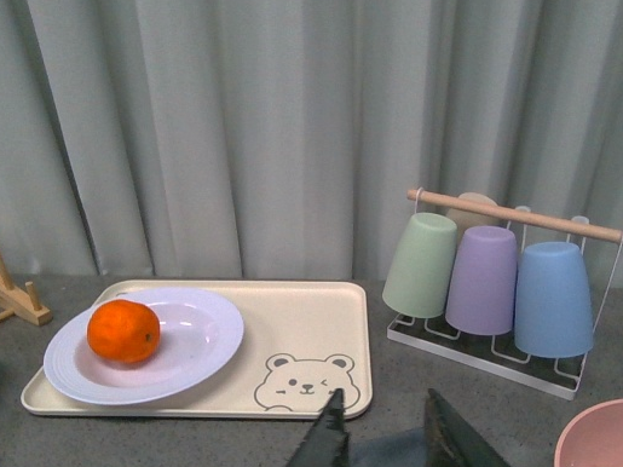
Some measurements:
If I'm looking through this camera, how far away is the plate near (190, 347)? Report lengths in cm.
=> 60.7
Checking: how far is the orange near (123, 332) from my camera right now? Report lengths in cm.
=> 54.1
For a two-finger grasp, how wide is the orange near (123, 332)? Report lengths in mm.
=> 78
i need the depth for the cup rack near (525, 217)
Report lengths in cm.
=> 53.8
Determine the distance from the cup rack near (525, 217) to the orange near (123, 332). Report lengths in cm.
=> 46.9
